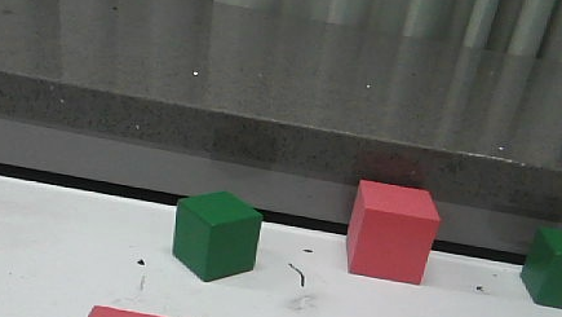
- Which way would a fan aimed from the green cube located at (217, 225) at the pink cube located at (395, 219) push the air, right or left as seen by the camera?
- right
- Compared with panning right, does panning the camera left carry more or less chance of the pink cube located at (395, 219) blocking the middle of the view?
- less
